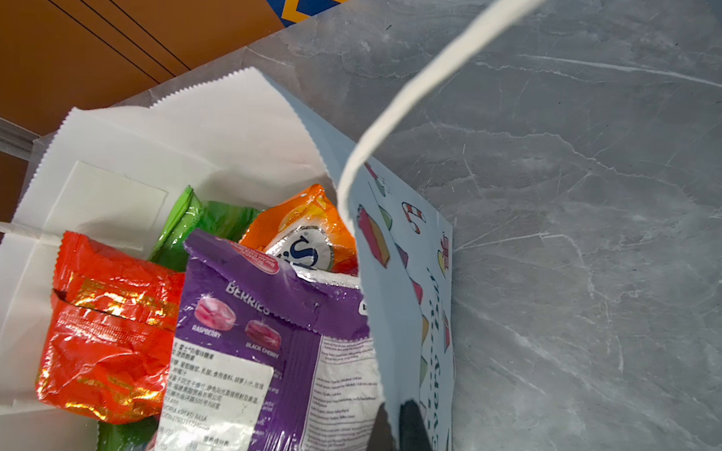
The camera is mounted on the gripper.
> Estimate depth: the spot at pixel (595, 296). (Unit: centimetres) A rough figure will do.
about 29 centimetres
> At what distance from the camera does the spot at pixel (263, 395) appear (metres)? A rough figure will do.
about 0.15 metres
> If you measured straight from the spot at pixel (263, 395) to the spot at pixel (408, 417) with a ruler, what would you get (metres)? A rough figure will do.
about 0.09 metres
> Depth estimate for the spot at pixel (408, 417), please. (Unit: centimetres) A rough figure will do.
about 8 centimetres
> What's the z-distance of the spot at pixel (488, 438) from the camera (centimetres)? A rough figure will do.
about 30 centimetres
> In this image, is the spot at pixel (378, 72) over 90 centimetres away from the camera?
no
